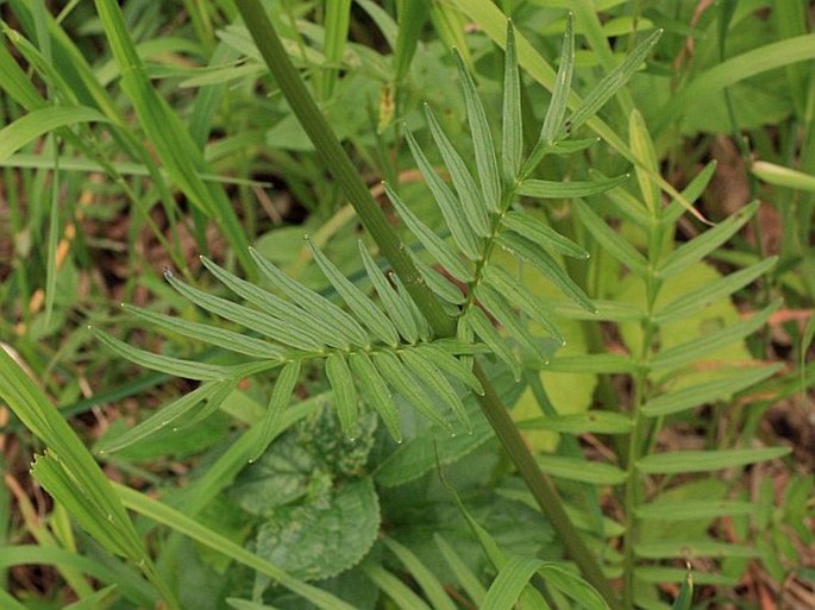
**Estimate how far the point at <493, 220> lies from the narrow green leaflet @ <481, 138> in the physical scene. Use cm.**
2.6

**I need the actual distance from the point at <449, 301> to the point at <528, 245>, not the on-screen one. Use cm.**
2.9

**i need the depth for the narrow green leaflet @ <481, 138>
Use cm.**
49.1

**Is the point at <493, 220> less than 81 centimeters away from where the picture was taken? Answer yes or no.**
yes

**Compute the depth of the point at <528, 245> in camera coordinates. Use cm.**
50.6

